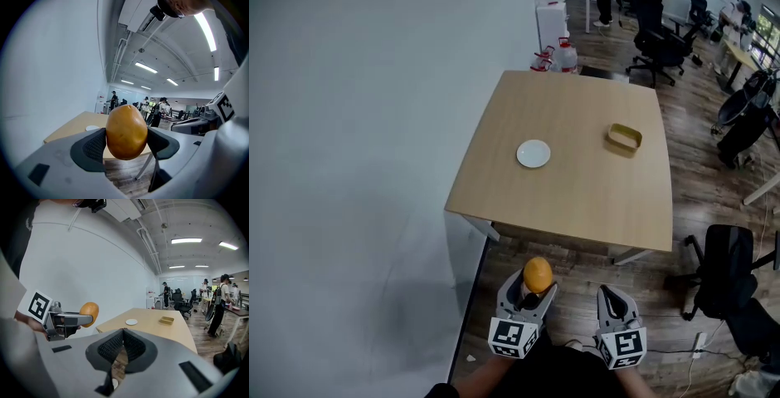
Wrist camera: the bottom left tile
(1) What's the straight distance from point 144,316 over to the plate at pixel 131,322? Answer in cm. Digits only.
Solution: 26.3
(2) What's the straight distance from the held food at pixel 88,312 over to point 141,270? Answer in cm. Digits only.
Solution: 212.2
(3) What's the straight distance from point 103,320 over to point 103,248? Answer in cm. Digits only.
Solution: 108.7
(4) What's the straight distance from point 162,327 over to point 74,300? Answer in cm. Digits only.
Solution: 94.0
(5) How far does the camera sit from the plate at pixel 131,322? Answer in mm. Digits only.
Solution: 719
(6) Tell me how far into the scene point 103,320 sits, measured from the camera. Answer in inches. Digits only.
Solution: 30.4
